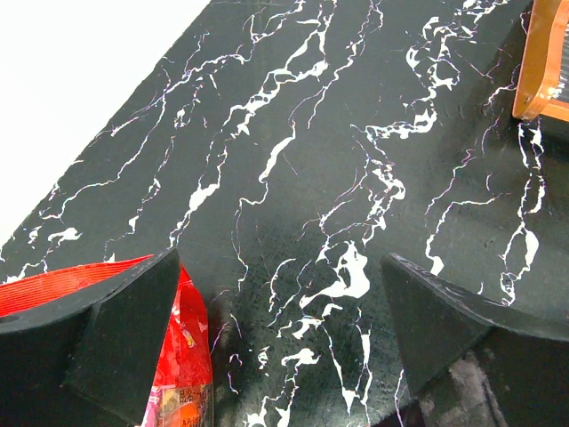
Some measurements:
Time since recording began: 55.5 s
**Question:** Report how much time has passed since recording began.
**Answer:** 55.5 s

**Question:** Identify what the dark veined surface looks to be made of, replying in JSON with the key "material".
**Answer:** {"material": "marble or a marble-look material"}

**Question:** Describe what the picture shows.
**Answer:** A black surface with white marble-like veins is seen between two dark gripper fingers, with a shiny red item at the lower left, part of an orange object at the upper right and a plain white area at the upper left.

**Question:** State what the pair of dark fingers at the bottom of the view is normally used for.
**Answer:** Gripping and holding objects

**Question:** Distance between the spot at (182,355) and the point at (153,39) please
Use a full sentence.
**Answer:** The spot at (182,355) and the point at (153,39) sit about 305 mm from each other.

